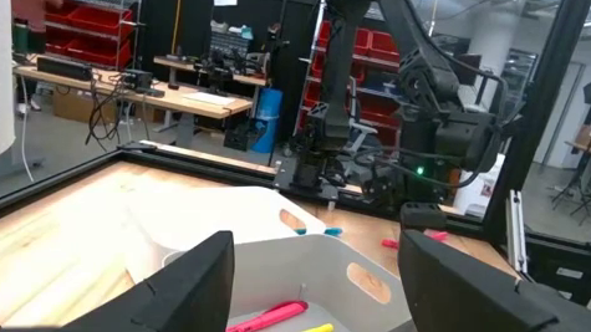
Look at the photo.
**is point x=371, y=190 more distant from the lens than point x=306, y=208
[a] No [b] Yes**
[a]

**How far back is point x=531, y=41 relative to point x=485, y=250, as seen by the camera?
[a] 802.8 centimeters [b] 1168.2 centimeters [c] 379.2 centimeters [d] 551.7 centimeters**
[c]

**I'm checking: point x=378, y=213 further than 150 centimeters from the camera?
[a] Yes [b] No**
[b]

**how far apart point x=371, y=190 and point x=485, y=250
[a] 27.3 centimeters [b] 2.8 centimeters [c] 12.8 centimeters [d] 6.0 centimeters**
[a]

**depth check: point x=464, y=228 vs point x=367, y=121, which is farther
[a] point x=464, y=228 [b] point x=367, y=121**
[b]

**What's the spatial distance between point x=531, y=41 and point x=306, y=208?
[a] 276.1 centimeters [b] 478.5 centimeters**
[b]

